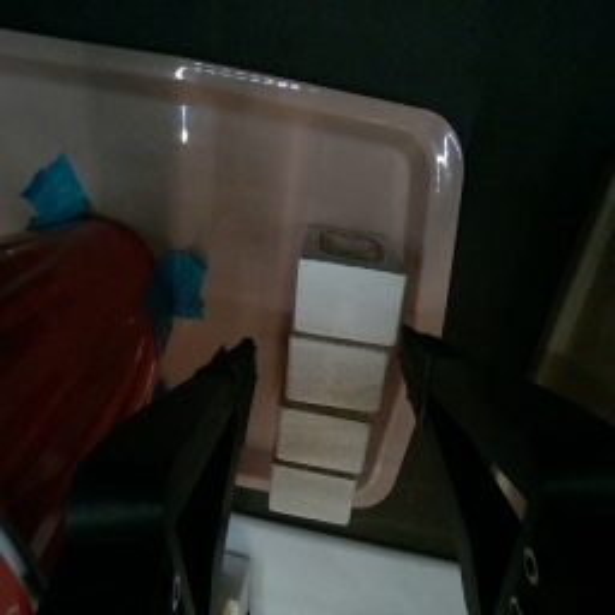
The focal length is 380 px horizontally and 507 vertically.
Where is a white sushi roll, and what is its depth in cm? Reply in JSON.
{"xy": [337, 385], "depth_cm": 14.2}
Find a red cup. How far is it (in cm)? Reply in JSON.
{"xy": [73, 361], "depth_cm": 10.8}
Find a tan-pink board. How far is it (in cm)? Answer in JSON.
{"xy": [289, 169], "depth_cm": 15.3}
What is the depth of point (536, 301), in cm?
16.1
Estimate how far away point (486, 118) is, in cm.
14.1
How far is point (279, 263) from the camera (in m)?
0.17
